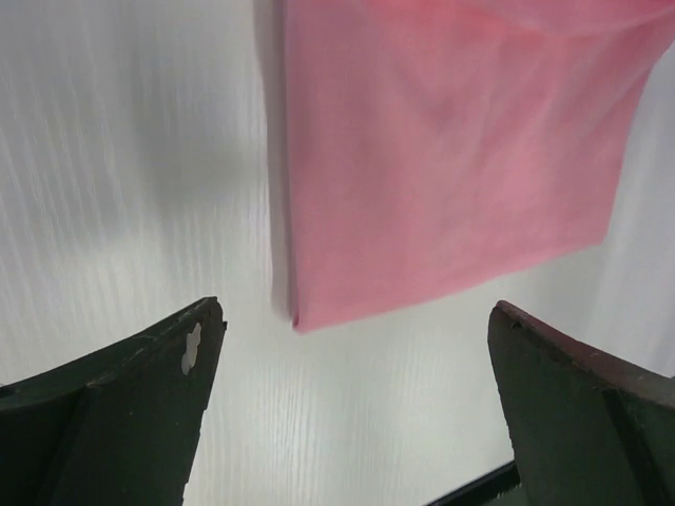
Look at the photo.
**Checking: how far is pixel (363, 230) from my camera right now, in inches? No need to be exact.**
9in

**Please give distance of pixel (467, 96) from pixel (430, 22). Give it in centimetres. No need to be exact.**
4cm

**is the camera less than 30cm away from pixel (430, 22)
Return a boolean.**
true

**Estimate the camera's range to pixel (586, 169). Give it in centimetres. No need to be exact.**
30cm

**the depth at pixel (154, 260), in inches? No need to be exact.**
7in

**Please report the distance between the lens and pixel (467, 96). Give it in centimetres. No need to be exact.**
23cm

